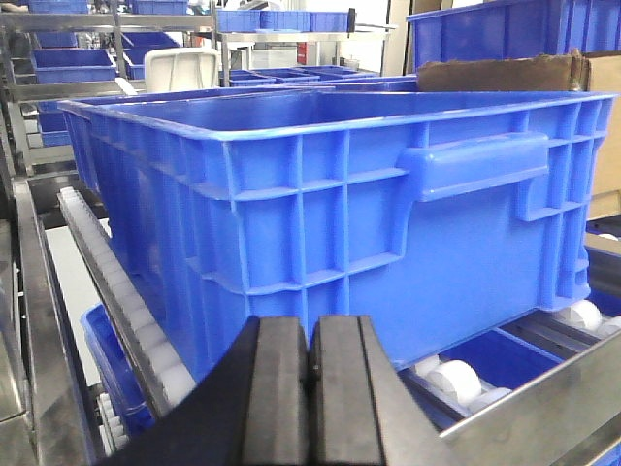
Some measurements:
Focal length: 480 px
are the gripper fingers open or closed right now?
closed
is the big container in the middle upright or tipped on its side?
upright
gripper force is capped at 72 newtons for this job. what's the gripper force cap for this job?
the gripper force is capped at 72 newtons.
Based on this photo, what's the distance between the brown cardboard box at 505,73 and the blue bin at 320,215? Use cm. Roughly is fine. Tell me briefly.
Just about 48 centimeters.
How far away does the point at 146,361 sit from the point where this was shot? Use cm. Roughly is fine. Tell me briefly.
I'd say 35 centimeters.
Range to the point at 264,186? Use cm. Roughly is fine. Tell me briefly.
About 23 centimeters from the camera.
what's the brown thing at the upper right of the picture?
a cardboard box
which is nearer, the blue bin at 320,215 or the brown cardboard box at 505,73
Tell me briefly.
The blue bin is closer.
